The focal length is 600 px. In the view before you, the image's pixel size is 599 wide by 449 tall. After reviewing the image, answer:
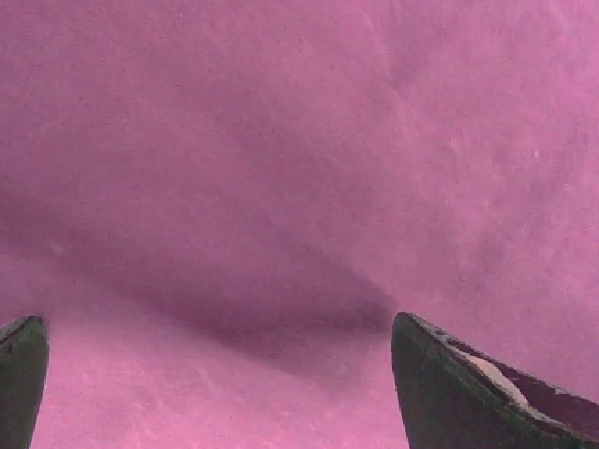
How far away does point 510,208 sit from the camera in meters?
0.144

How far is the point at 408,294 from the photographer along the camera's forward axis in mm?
153

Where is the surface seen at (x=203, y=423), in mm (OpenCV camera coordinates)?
(-28, 58, 169)

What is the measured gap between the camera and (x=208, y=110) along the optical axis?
123 millimetres

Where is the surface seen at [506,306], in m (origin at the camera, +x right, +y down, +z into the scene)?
(0.052, 0.021, 0.159)

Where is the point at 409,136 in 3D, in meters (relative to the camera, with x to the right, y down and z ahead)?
(0.023, -0.018, 0.131)

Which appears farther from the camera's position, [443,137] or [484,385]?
[443,137]

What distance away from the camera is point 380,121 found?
12.9 centimetres

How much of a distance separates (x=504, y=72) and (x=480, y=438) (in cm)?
7.1

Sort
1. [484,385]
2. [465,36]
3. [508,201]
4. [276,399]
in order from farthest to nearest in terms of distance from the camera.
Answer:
[276,399] > [508,201] > [465,36] > [484,385]

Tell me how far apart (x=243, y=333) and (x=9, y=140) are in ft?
0.240

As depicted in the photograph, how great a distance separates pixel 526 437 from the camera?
85 mm

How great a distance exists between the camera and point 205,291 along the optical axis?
0.146m

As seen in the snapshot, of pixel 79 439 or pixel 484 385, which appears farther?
pixel 79 439

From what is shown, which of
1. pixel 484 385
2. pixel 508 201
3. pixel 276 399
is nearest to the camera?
pixel 484 385

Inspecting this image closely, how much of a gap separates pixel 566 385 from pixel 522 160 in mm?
76

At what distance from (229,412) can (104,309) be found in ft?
0.161

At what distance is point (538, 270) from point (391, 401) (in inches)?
2.10

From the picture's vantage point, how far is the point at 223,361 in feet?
0.517

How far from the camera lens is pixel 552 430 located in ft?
0.268

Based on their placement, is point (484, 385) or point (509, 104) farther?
point (509, 104)

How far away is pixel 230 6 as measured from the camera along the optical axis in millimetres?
113

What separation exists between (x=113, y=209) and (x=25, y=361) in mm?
39
